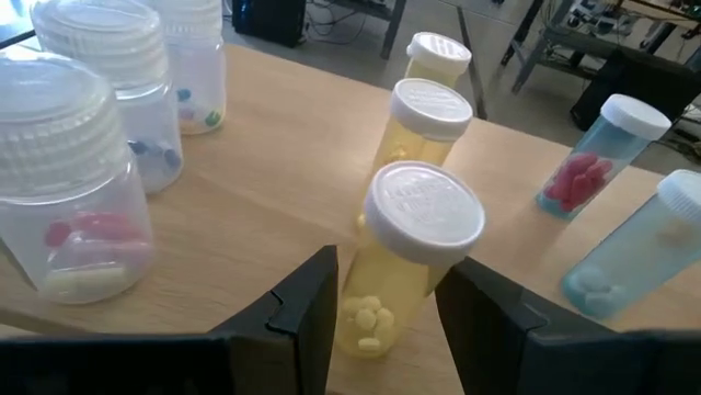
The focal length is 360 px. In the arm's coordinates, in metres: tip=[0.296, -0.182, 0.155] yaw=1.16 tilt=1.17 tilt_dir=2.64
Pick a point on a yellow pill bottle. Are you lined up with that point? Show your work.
Yellow pill bottle: at (404, 258)
Going straight down, the gripper lands at: (391, 258)
Error right in the image ≈ -0.007 m (measured parallel to the ground, though from here the point appears right of the landing spot)
Error up in the image ≈ -0.023 m
Image right, in the arm's axes = (cos(yaw), sin(yaw)) = (cos(1.16), sin(1.16)) = (0.399, 0.917)
Image up, in the arm's axes = (-sin(yaw), cos(yaw)) = (-0.917, 0.399)
Move = error right * image right + error up * image up = -0.007 * (0.399, 0.917) + (-0.023) * (-0.917, 0.399) = (0.018, -0.016) m
New position = tip + move = (0.296, -0.182) + (0.018, -0.016) = (0.314, -0.198) m
Distance to move = sqrt(0.018^2 + (-0.016)^2) = 0.024 m
Lined up (within 0.02 m)? 0.024 >= 0.02, so no
